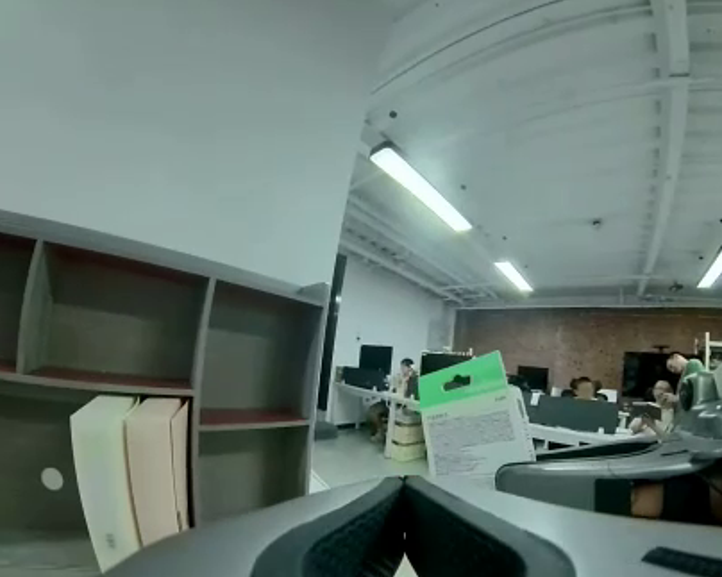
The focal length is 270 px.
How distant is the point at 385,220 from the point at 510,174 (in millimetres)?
1376

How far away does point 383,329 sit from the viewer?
13.770 feet

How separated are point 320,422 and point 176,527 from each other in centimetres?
332.5

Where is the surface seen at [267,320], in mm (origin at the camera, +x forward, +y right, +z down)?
(674, -239, 76)

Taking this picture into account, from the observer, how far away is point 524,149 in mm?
1824

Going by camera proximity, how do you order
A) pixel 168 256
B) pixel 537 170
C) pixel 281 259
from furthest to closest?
pixel 537 170
pixel 281 259
pixel 168 256

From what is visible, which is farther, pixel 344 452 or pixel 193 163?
pixel 344 452

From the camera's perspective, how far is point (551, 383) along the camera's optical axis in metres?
3.701

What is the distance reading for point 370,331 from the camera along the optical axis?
405.1 cm

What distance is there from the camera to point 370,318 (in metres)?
4.086

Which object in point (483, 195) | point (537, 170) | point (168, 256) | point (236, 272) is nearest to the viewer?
point (168, 256)

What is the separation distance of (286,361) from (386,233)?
9.134 ft

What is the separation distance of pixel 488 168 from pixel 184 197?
2299mm

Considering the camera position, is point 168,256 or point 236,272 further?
point 236,272

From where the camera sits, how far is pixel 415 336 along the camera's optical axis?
458.5 centimetres

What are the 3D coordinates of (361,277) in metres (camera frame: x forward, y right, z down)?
(4.087, 0.012, -0.164)

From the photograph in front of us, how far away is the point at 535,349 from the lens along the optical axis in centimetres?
407.1

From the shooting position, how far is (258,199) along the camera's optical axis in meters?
0.693

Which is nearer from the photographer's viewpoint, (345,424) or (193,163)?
(193,163)

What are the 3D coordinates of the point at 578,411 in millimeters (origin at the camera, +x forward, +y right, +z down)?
(1485, 1629, 860)

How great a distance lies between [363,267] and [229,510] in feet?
12.343

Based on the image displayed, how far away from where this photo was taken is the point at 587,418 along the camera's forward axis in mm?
1426

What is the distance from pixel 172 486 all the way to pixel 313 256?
0.637 meters
